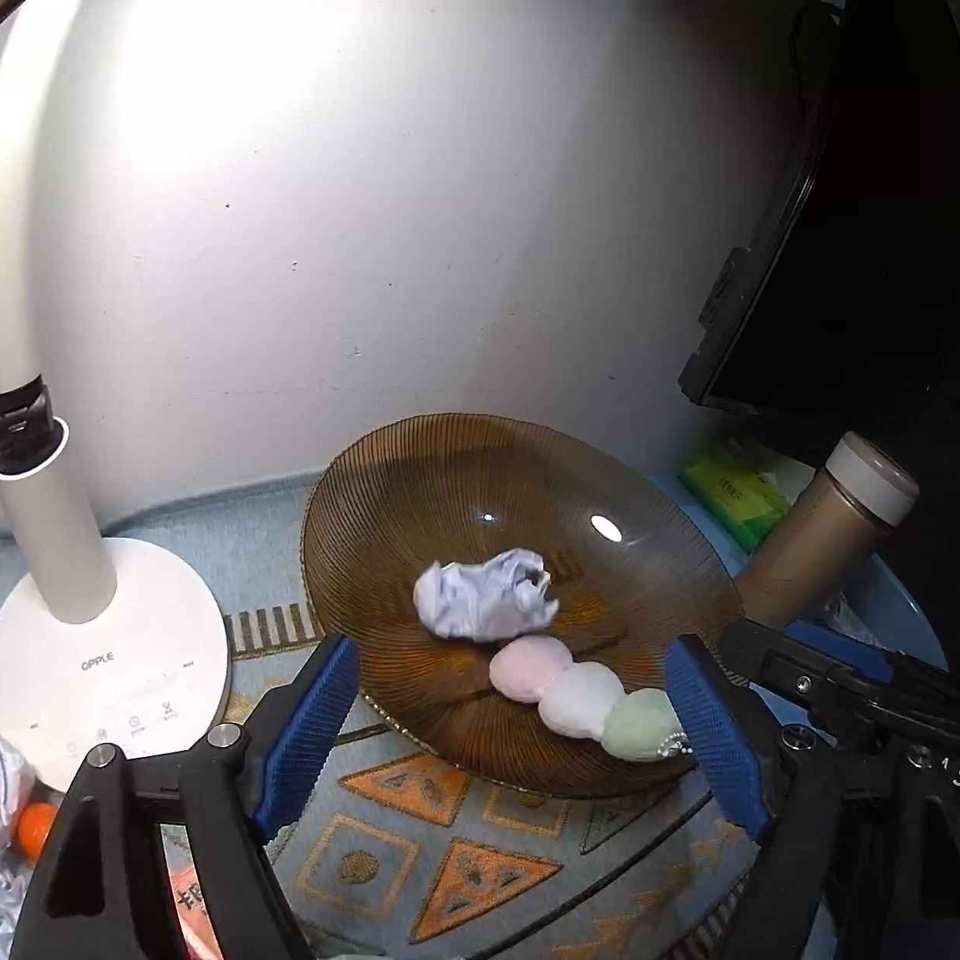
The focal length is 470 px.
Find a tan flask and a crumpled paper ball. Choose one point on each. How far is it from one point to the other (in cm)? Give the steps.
Tan flask: pixel (821, 531), depth ≈ 25.9 cm
Crumpled paper ball: pixel (487, 595), depth ≈ 26.0 cm
Gap in the image plane ≈ 21.9 cm
Depth gap = 26.0 − 25.9 = 0.1 cm
Distance = √(gap in the image plane² + depth gap²) = √(21.9² + 0.1²) = 21.9 cm
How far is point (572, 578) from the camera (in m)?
0.349
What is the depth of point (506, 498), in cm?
36.3
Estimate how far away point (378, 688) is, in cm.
20.5
